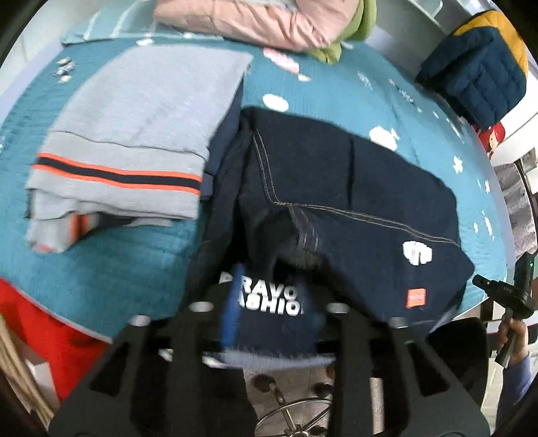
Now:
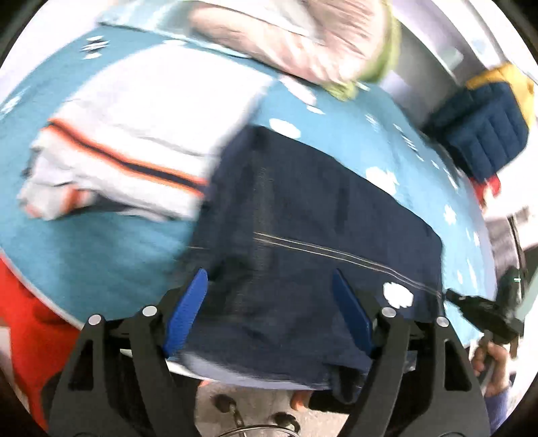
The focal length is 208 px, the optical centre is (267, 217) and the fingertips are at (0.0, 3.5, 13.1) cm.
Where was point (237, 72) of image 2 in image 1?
[216, 57]
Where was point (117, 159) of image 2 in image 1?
[112, 176]
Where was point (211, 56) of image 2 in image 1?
[185, 47]
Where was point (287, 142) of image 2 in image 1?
[284, 116]
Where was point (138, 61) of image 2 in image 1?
[112, 71]
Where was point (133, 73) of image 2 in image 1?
[111, 87]
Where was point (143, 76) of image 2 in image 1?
[121, 86]
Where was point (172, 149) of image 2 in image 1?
[164, 152]
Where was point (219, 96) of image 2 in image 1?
[198, 86]
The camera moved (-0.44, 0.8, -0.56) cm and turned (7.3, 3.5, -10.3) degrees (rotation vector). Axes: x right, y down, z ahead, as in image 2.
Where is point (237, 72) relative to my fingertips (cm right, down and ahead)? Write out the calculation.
Match in image 1: (216, 57)
Lens distortion: too large to triangulate
Depth ≈ 21.4 cm
Right of the camera ≈ -3.8 cm
Down from the camera ≈ -18.4 cm
Offset = (right, down, depth) - fingertips = (-3.8, -18.4, 21.4) - (0.0, 3.5, 13.1) = (-3.8, -21.9, 8.3) cm
Between the fingers? no
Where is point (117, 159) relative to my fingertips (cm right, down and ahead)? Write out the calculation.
Match in image 1: (112, 176)
Lens distortion: too large to triangulate
Depth ≈ 14.3 cm
Right of the camera ≈ -13.3 cm
Down from the camera ≈ -5.1 cm
Offset = (right, down, depth) - fingertips = (-13.3, -5.1, 14.3) - (0.0, 3.5, 13.1) = (-13.3, -8.6, 1.2) cm
Between the fingers? no
